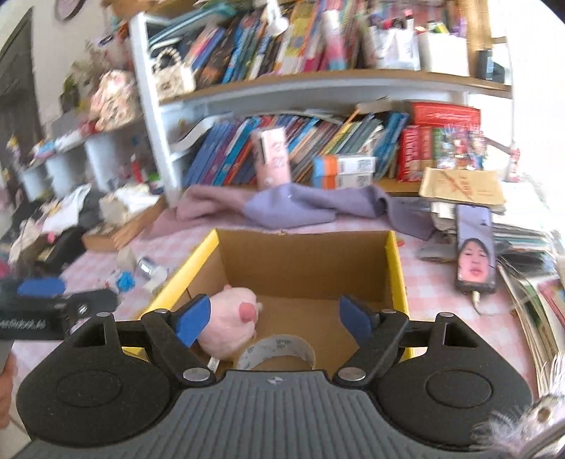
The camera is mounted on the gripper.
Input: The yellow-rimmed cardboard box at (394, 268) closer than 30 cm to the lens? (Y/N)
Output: Y
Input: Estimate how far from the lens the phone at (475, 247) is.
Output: Approximately 33.9 cm
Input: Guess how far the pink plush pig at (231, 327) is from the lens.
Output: Approximately 27.5 cm
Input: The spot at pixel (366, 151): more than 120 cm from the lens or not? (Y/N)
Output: N
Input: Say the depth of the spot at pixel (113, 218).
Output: Approximately 61.2 cm
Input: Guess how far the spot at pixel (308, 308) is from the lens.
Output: Approximately 37.4 cm
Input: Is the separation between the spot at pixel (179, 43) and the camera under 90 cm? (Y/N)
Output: Y
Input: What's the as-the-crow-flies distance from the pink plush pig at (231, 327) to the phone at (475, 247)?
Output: Approximately 39.0 cm
